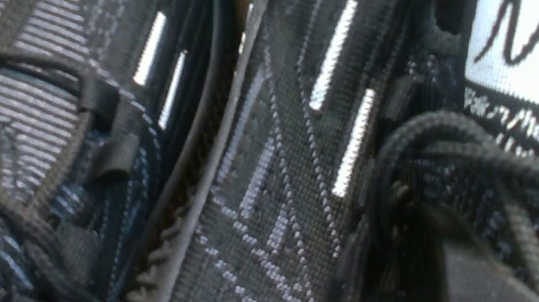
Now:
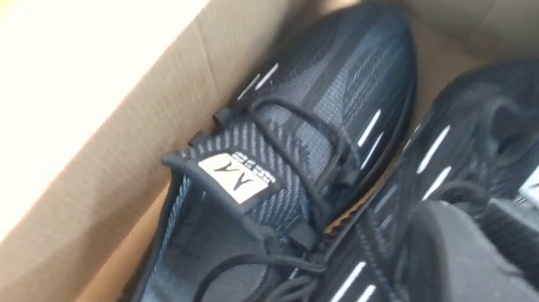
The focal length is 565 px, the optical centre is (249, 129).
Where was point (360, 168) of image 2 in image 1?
[157, 125]
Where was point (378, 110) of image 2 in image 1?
[159, 13]
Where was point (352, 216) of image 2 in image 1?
[166, 229]
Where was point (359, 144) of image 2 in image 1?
[138, 83]
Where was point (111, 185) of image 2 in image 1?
out of view
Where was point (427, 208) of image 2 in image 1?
on the gripper
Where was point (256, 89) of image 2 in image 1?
out of view
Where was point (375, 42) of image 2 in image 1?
out of view
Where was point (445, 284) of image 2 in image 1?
on the gripper
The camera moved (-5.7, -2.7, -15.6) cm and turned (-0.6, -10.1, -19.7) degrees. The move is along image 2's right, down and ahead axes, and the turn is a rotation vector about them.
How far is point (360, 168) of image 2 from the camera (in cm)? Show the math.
Match in image 1: (157, 125)
Lens distortion: small
Corrected for the turn = (157, 125) rotated by (0.6, 10.1, 19.7) degrees = (263, 106)
Disparity in x = 263 − 360 = -97 px
Pixels from centre = 263 − 249 = 14 px
Depth = (focal length × move right − pixels from centre × move ahead) ÷ disparity = (565 × (-5.7) − 14 × (-15.6)) ÷ (-97) = (-3220.5 − (-218.4)) ÷ (-97) = -3002.1 ÷ (-97) = 30.9 cm
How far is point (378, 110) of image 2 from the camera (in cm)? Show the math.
Match in image 1: (159, 13)
Lens distortion: small
Corrected for the turn = (159, 13) rotated by (0.6, 10.1, 19.7) degrees = (302, 1)
Disparity in y = 1 − 110 = -109 px
Pixels from centre = 1 − 129 = -128 px
Depth = (focal length × move down − pixels from centre × move ahead) ÷ disparity = (565 × (-2.7) − (-128) × (-15.6)) ÷ (-109) = (-1525.5 − 1996.8) ÷ (-109) = -3522.3 ÷ (-109) = 32.3 cm
